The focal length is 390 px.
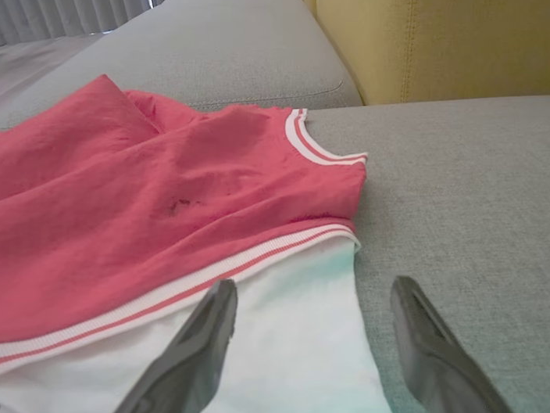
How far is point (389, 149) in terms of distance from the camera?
26.8cm

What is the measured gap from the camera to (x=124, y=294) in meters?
0.166

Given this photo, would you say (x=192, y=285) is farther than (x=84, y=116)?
No

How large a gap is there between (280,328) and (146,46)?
2.318 feet

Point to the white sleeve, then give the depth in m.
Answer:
(292,385), 0.128 m

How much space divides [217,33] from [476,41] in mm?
493

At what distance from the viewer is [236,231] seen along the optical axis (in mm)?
184

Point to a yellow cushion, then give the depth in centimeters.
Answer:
(472, 18), 44.0 centimeters

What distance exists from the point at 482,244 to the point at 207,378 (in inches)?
5.86

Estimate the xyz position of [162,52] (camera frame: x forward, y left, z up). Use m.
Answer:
(0.681, 0.182, 0.248)

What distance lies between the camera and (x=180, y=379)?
74 mm

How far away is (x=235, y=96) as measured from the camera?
56.1 centimetres

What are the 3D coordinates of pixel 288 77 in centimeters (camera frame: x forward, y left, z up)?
(58.1, -2.1, 18.2)

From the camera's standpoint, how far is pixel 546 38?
44.4 centimetres

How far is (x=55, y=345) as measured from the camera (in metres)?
0.145

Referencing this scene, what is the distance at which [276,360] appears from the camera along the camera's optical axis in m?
0.137

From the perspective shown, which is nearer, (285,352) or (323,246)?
(285,352)

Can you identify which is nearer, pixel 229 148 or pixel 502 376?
pixel 502 376

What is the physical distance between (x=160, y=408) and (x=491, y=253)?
159mm
